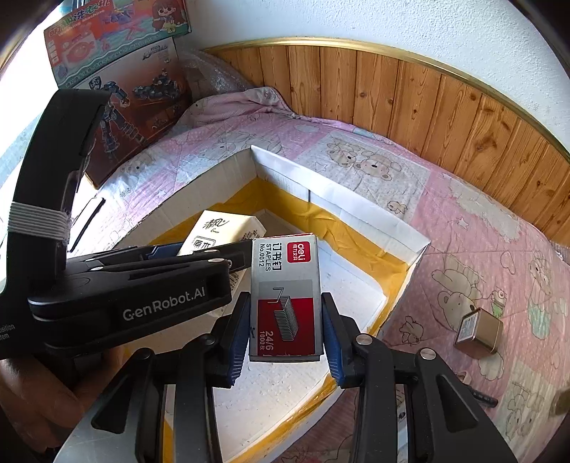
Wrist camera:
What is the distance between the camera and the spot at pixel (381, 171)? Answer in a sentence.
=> In this image, the depth of the spot at pixel (381, 171) is roughly 15.1 inches.
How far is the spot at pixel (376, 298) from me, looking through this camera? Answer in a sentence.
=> From where the picture was taken, the spot at pixel (376, 298) is about 9.6 inches away.
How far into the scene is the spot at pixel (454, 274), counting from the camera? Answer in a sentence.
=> The camera depth at the spot at pixel (454, 274) is 9.9 inches.
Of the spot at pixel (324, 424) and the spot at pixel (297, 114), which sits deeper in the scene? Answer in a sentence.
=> Comparing how far the spot at pixel (324, 424) and the spot at pixel (297, 114) are from the camera, the farther is the spot at pixel (297, 114).
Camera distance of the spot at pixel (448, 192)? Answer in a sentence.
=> The z-distance from the camera to the spot at pixel (448, 192) is 13.5 inches.
